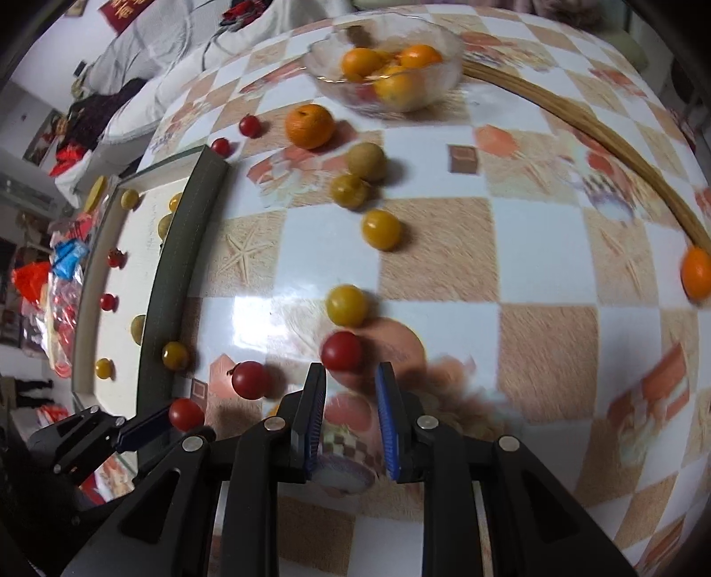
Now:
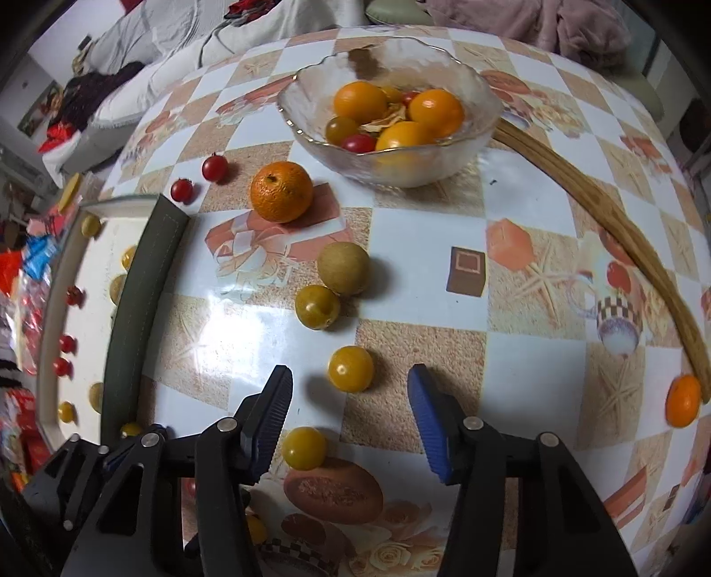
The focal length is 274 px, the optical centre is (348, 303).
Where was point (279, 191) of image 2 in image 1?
[309, 120]
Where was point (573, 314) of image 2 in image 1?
[561, 185]
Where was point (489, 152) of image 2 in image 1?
[469, 85]
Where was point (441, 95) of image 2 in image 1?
[423, 48]
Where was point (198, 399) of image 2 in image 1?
[243, 296]
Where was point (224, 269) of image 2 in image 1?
[266, 190]
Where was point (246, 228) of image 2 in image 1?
[283, 159]
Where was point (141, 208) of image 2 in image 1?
[183, 167]
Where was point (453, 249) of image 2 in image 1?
[449, 146]
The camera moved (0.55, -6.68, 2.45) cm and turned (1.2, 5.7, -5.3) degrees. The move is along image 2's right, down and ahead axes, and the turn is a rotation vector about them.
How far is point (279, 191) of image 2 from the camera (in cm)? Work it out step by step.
Same point in image 1: (309, 120)
Lens distortion: too large to triangulate
Depth by eye ≈ 13.2 cm
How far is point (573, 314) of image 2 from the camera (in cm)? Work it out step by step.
Same point in image 1: (561, 185)
Lens distortion: too large to triangulate
Depth by eye ≈ 11.4 cm
